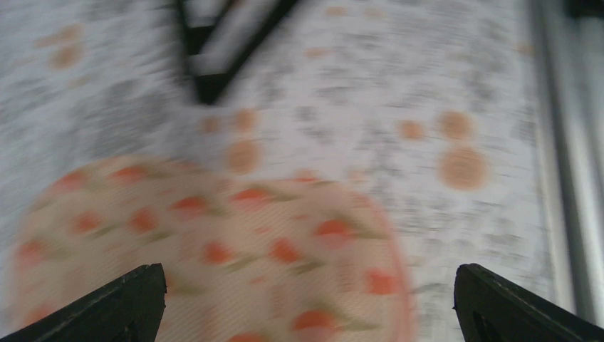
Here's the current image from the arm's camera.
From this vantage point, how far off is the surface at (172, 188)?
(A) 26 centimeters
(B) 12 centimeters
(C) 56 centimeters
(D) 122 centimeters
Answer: (A)
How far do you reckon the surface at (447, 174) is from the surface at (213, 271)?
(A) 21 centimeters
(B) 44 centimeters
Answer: (A)
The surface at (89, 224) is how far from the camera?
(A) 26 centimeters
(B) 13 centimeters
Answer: (A)
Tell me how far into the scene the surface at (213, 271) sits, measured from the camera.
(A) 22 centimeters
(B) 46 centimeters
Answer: (A)
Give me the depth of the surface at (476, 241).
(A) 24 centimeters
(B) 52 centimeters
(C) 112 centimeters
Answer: (A)
